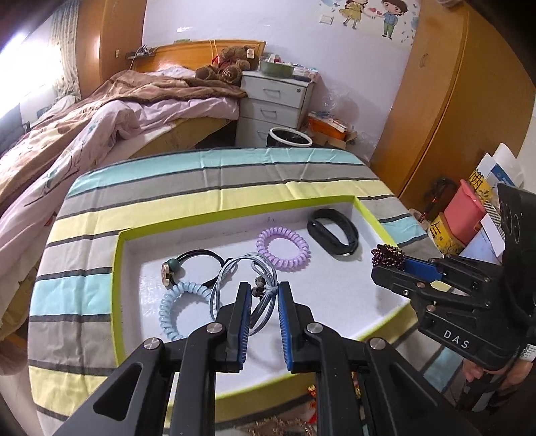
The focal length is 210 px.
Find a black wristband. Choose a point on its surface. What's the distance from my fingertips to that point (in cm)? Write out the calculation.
Where the fingertips would meet: pixel (265, 288), depth ~ 13.1 cm
Black wristband: pixel (317, 230), depth ~ 22.4 cm
Forward = object depth - fingertip depth = 22.4 - 13.1 = 9.3 cm
Right of the fingertips ~ 5.7 cm
Down from the fingertips ~ -3.9 cm
Total distance = sqrt(forward**2 + right**2 + down**2) = sqrt(9.3**2 + 5.7**2 + (-3.9)**2) = 11.6 cm
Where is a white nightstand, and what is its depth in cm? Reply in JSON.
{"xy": [276, 102], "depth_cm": 102.9}
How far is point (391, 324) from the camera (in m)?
0.174
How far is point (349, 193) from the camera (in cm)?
31.4
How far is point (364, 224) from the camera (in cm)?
24.5
